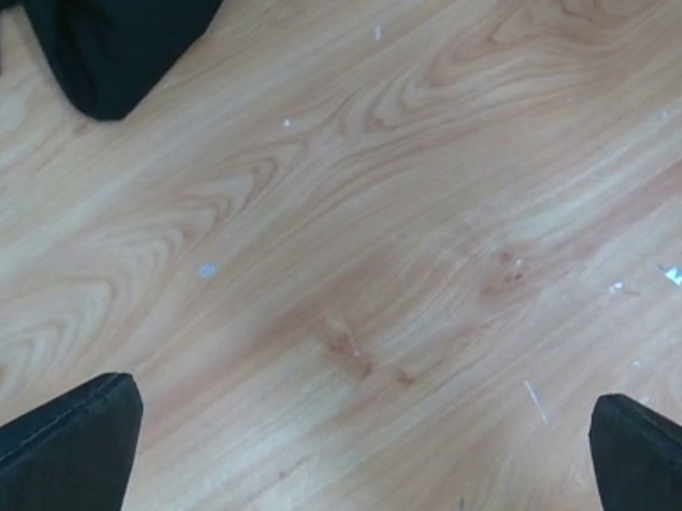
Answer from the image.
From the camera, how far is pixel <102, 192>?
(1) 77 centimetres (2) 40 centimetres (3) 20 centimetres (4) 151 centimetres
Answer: 2
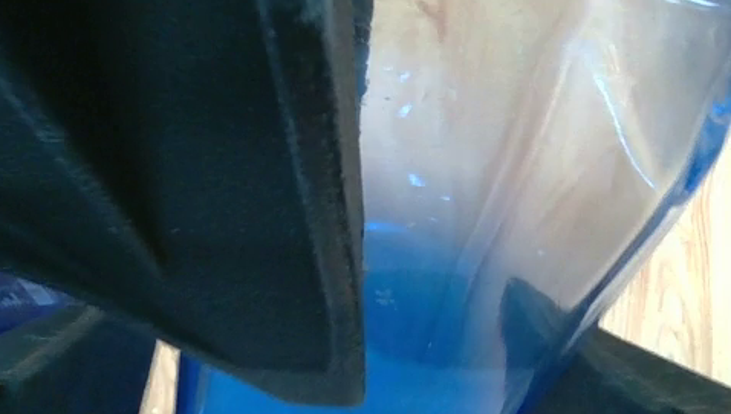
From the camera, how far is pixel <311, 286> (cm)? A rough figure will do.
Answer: 7 centimetres
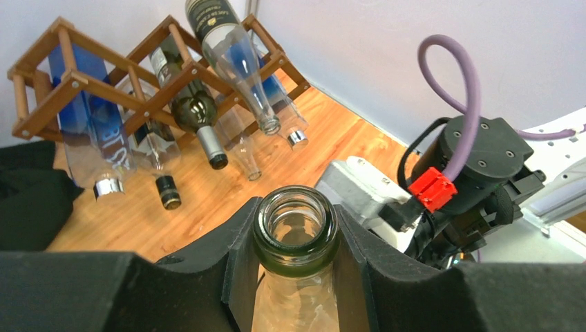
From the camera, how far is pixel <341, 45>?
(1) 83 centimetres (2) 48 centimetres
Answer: 1
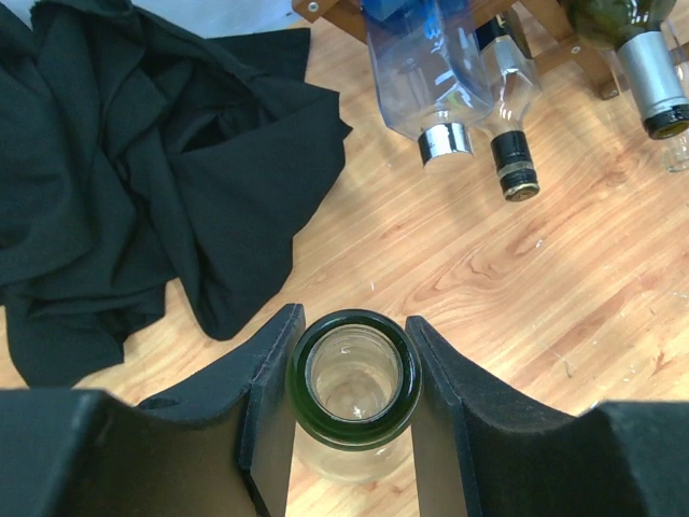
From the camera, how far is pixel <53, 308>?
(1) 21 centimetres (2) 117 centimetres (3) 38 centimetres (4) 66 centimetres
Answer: 3
